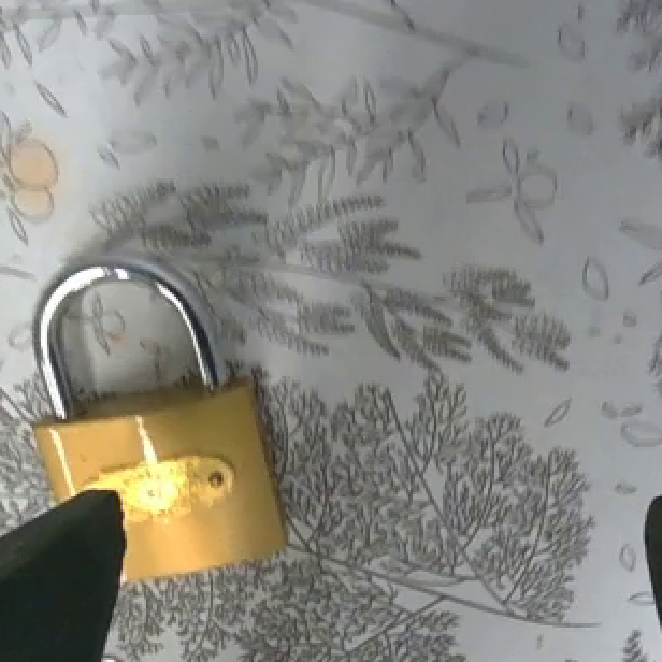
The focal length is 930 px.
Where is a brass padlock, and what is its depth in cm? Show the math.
Pixel: (168, 448)
Endpoints: (111, 261), (179, 572)
Size in pixels = sqrt((179 - 111)**2 + (572 - 261)**2) = 318 px
True size ~ 6.9 cm
Distance from the camera = focal length * true size / size in pixels = 930 * 6.9 / 318 = 20.2 cm
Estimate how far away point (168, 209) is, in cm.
19.8
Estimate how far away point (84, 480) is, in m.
0.20
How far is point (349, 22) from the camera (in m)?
0.19
